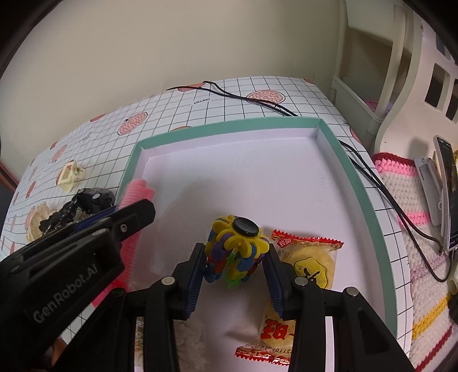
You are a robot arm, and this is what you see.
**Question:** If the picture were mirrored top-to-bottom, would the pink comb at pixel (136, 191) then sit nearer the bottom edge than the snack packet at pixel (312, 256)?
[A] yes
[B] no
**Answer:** A

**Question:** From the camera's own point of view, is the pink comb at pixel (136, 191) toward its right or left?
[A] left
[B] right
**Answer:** A

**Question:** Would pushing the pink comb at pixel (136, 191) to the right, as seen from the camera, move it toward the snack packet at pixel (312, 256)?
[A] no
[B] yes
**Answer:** B

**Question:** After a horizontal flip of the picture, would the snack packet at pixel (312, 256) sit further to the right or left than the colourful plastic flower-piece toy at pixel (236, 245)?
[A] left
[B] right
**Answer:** A

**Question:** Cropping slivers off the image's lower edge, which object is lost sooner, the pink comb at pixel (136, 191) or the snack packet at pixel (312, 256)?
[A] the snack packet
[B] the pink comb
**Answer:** A

